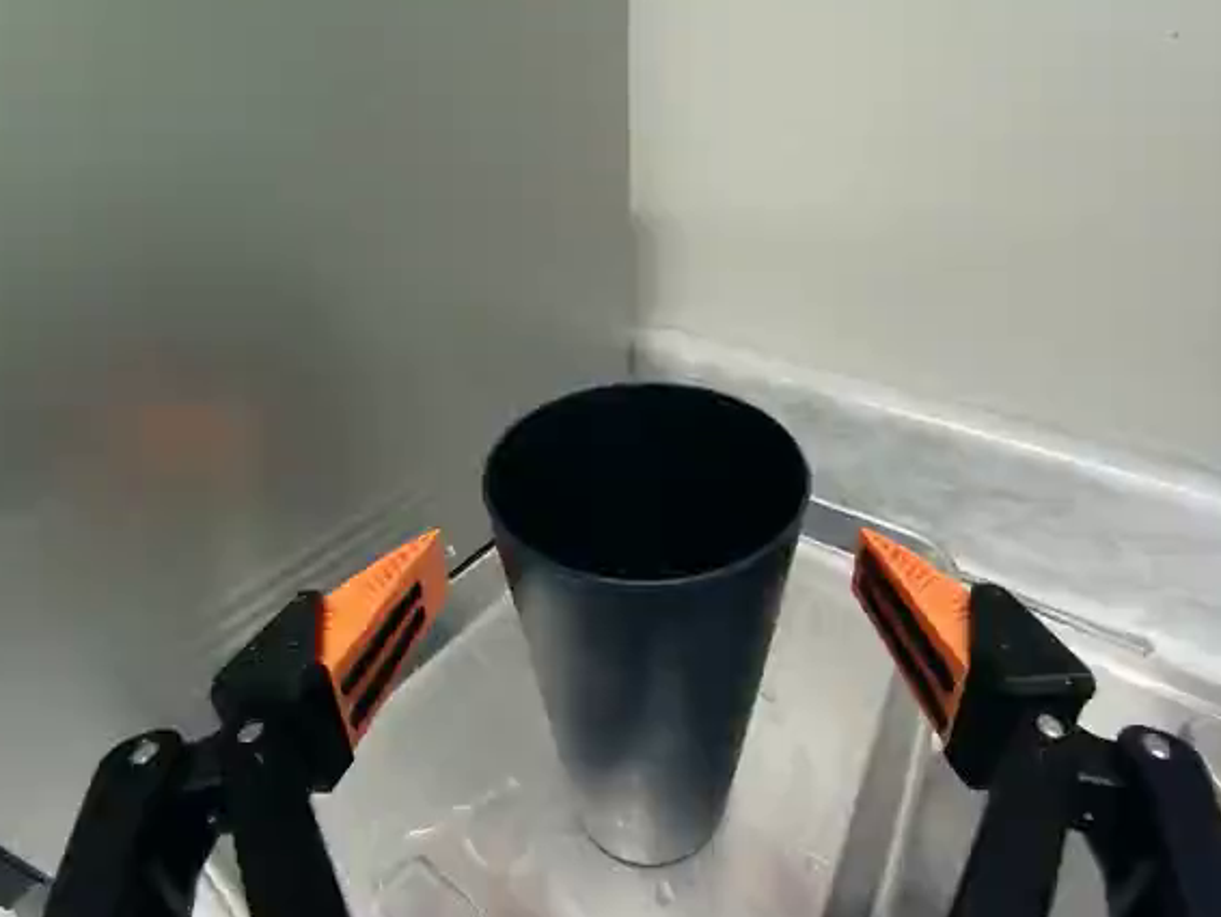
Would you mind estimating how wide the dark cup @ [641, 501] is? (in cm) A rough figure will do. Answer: Approx. 7 cm
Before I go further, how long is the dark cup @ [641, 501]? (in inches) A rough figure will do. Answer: Approx. 5 in
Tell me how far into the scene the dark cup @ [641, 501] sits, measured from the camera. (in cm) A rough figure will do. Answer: Approx. 19 cm
